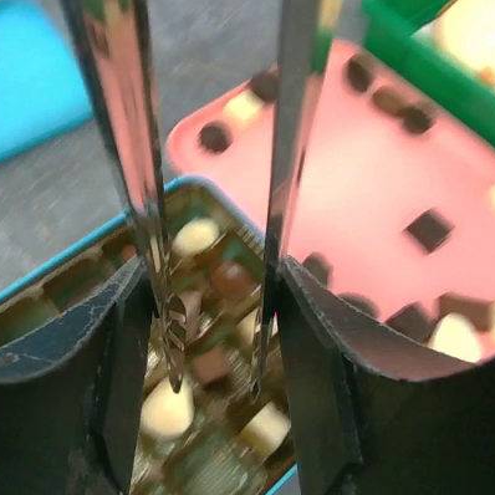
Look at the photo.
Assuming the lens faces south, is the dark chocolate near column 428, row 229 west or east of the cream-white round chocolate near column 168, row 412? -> west
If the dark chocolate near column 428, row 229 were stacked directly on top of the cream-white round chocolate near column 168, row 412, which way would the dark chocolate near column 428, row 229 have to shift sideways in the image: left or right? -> left
